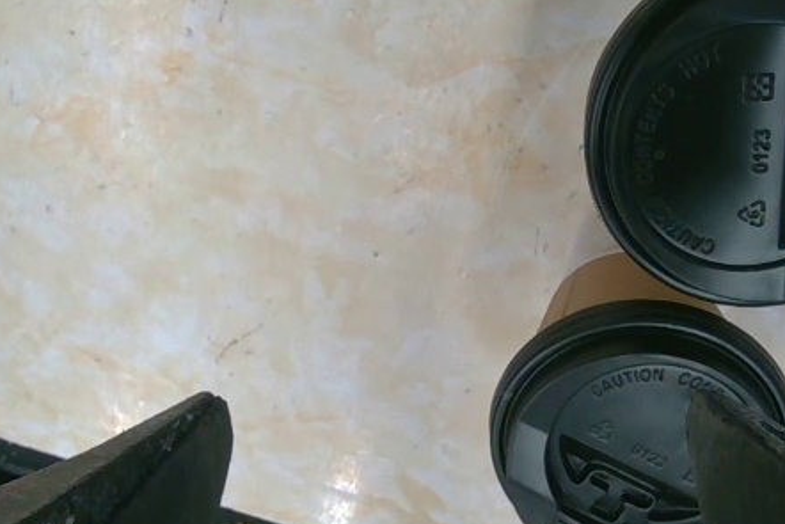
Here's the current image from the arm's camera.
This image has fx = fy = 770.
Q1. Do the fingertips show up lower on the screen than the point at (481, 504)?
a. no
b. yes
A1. a. no

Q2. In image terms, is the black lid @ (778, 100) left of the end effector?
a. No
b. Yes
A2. a. No

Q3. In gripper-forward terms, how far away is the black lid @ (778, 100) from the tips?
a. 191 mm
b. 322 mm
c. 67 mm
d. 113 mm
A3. c. 67 mm

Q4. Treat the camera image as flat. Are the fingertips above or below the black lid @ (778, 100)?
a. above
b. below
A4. b. below

